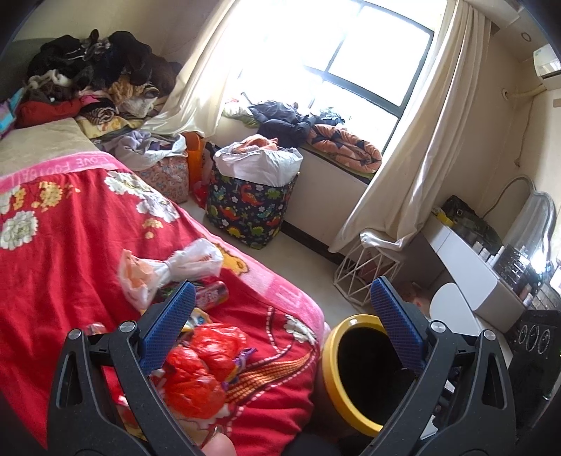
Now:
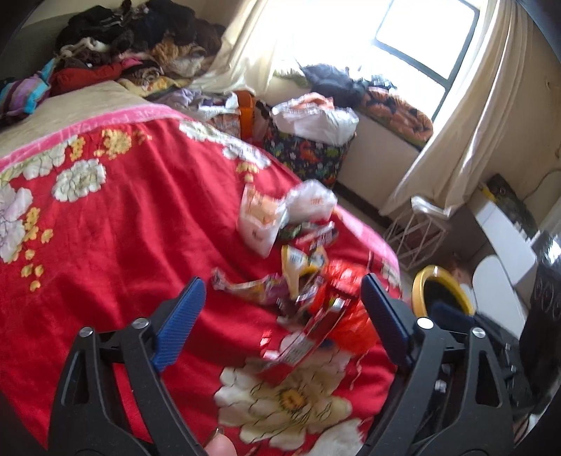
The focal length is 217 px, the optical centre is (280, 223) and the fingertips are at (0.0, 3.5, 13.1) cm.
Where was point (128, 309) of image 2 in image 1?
[35, 345]
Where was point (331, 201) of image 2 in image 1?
[219, 259]
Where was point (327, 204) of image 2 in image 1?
[214, 262]
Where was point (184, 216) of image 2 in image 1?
[80, 274]
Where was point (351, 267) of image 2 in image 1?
[215, 331]
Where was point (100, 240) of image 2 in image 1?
[24, 288]
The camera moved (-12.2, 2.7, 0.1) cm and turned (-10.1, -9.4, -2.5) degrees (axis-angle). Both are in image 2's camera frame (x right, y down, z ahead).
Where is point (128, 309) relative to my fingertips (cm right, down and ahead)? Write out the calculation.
Same point in image 1: (35, 345)
Lens distortion: too large to triangulate
Depth ≈ 14.3 cm
Right of the camera ≈ -13.2 cm
Down from the camera ≈ 7.4 cm
Offset = (right, down, depth) - fingertips = (-13.2, 7.4, 14.3) - (0.0, 3.5, 13.1) = (-13.2, 3.9, 1.2) cm
Would closing now pinch that exact spot? no
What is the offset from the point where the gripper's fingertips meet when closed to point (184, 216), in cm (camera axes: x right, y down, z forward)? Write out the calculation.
Same point in image 1: (80, 274)
Lens distortion: too large to triangulate
Depth ≈ 23.8 cm
Right of the camera ≈ -11.2 cm
Down from the camera ≈ -0.8 cm
Offset = (right, down, depth) - fingertips = (-11.2, -0.8, 23.8) - (0.0, 3.5, 13.1) = (-11.2, -4.3, 10.7) cm
Would closing now pinch that exact spot? no
